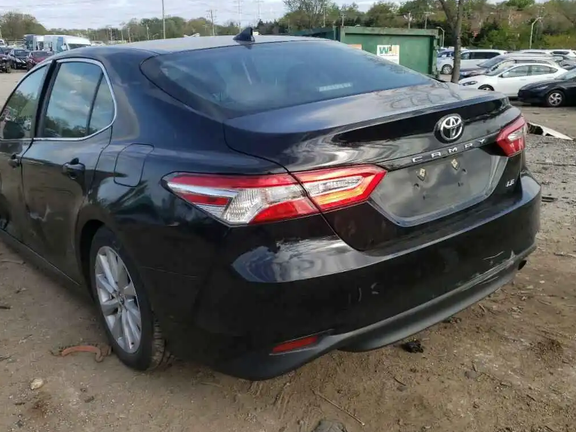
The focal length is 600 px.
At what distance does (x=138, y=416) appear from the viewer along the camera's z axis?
2725 mm

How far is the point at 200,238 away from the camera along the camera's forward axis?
2283 mm

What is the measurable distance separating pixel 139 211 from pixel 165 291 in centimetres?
36

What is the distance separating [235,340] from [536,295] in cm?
230

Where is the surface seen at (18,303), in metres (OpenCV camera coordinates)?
(-1.82, 0.59, 3.97)

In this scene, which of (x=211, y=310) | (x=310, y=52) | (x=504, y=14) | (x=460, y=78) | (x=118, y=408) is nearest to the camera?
(x=211, y=310)

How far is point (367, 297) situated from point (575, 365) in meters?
1.37

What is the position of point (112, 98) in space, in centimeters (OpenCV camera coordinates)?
(-89, -59, 299)

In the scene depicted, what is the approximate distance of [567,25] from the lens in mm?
75177

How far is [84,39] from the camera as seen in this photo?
4761 cm

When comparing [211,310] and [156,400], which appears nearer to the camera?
[211,310]

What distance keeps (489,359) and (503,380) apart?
0.19 m

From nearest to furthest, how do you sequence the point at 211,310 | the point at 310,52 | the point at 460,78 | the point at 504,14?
the point at 211,310 < the point at 310,52 < the point at 460,78 < the point at 504,14

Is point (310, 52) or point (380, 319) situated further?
point (310, 52)

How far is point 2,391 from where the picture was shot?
9.68 ft

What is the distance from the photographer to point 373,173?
7.51 feet

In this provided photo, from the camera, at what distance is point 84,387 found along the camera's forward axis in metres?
2.97

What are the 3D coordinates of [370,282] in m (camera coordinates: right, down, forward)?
(0.32, 0.26, 2.31)

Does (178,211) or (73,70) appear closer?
(178,211)

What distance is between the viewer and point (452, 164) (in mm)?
2568

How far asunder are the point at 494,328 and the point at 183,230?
1982 mm

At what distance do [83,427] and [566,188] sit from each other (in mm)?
5624

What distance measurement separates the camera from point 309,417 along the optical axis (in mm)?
2688
